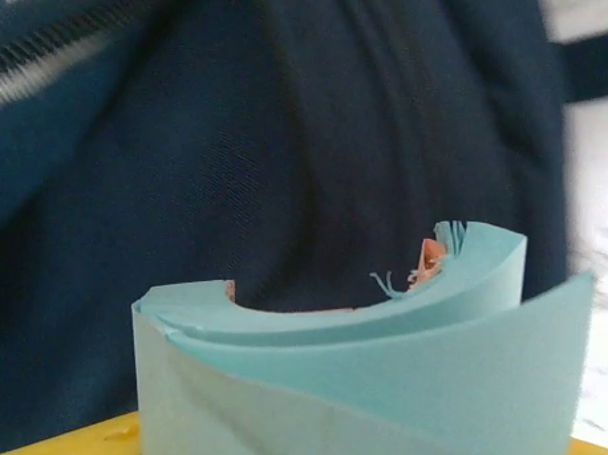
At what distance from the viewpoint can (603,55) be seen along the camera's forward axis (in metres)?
0.184

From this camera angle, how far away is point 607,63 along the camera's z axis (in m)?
0.183

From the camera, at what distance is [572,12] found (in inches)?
7.42

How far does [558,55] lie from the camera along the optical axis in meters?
0.191

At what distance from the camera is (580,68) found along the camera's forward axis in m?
0.187

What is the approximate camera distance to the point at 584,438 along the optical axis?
0.616 ft
